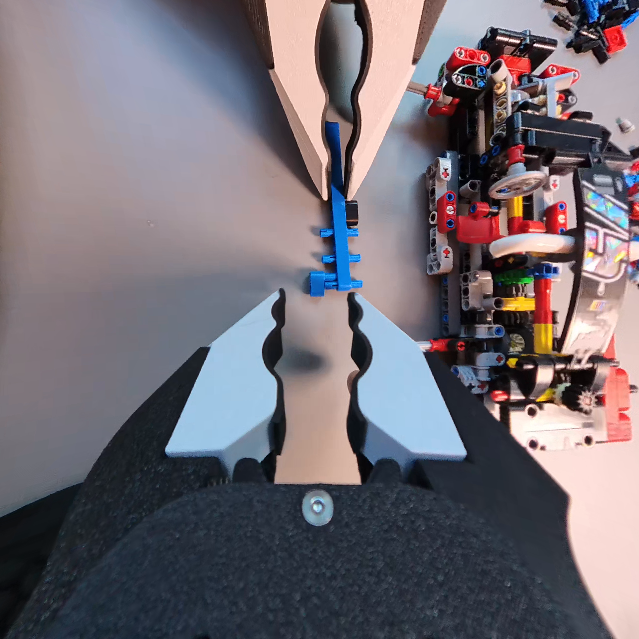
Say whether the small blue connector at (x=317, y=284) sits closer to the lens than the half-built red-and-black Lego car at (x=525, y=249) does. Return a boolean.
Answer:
false
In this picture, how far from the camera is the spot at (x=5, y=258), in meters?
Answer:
0.138 meters
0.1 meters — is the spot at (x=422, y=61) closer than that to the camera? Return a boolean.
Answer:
false
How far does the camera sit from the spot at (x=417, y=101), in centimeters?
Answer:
18.0 centimeters
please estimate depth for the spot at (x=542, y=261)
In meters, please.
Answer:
0.143 meters
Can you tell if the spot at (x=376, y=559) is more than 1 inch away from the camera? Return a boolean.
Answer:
true
